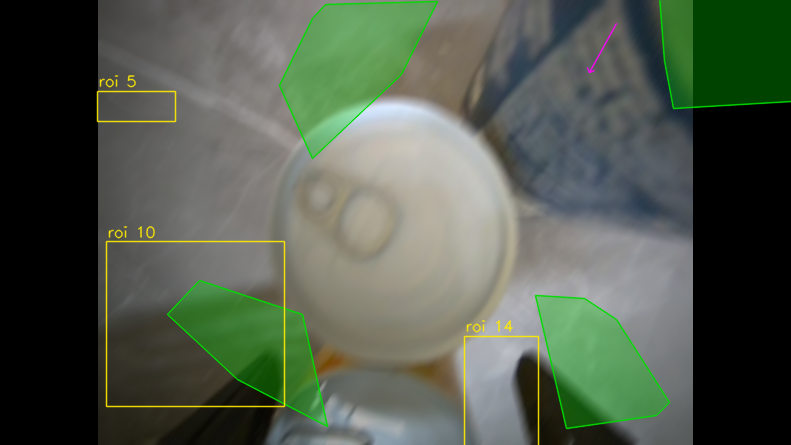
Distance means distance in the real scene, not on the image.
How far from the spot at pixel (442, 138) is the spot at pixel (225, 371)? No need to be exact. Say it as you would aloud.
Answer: eighteen centimetres
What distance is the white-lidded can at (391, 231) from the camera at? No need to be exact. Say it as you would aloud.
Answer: eight centimetres
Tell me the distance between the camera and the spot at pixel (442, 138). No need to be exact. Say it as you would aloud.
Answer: seven centimetres
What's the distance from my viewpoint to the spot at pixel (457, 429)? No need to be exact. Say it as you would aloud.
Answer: eight centimetres
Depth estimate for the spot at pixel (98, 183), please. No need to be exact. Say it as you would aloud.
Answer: fourteen centimetres
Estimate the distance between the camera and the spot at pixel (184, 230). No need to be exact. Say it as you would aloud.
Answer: fourteen centimetres
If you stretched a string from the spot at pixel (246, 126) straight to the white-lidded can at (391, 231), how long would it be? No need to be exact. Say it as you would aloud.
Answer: eleven centimetres
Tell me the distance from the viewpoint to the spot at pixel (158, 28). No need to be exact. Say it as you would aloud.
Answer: fourteen centimetres
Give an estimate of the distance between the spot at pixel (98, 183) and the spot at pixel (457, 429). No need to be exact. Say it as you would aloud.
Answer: twenty-two centimetres
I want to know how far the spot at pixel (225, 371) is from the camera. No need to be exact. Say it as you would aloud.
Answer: fifteen centimetres
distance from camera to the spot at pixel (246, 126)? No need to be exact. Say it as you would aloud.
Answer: fourteen centimetres
